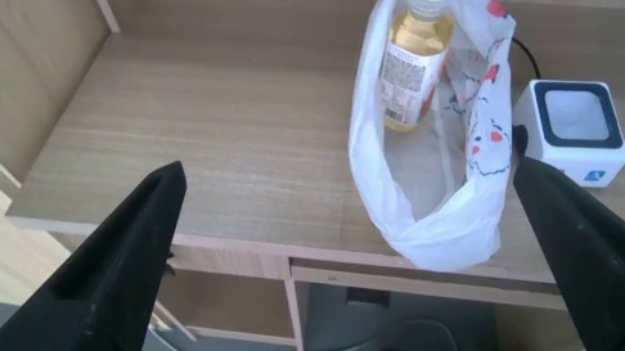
**Not the pixel distance, the real one: how far is the surface at x=180, y=149 from the bag at pixel x=444, y=172, in inches?**
12.1

**Not the pixel distance, the real one: how far is the surface at x=229, y=180 from the surface at x=529, y=315, in inches?**
28.5

**Not the pixel distance, the real one: how far is the surface at x=102, y=300 from the surface at x=232, y=194, in inches?**
15.5

**Not the pixel distance, the real one: how far is the surface at x=17, y=223 from the surface at x=21, y=203, in inches?**
0.9

**Which one is less deep in the scene, the surface at x=102, y=300 or the surface at x=229, y=180?**
surface at x=102, y=300

**Can you tell how far the surface at x=232, y=194 is from the camera, in inches?**
18.5

**Quick one: depth of the surface at x=21, y=203, in inches?**
18.2

